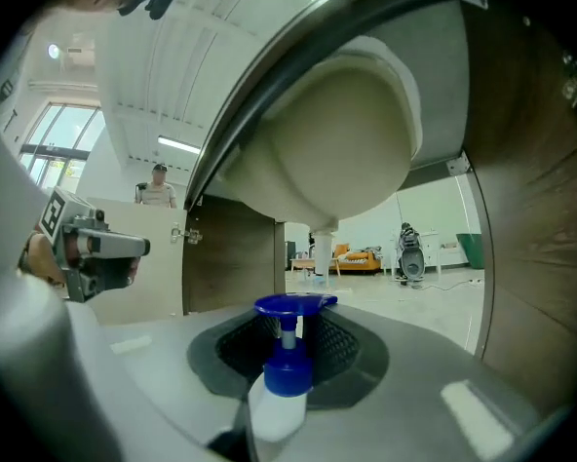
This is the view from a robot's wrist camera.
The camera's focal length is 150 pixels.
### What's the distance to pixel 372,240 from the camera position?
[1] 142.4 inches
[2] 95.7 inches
[1] 142.4 inches

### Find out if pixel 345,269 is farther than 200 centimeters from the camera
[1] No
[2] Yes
[2] Yes

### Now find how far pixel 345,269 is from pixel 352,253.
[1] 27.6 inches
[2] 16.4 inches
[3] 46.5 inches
[2] 16.4 inches

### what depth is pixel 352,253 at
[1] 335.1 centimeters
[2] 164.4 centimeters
[1] 335.1 centimeters

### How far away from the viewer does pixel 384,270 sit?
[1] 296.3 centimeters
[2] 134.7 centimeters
[1] 296.3 centimeters

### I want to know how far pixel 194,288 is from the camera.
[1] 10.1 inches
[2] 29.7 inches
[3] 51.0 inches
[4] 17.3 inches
[4] 17.3 inches

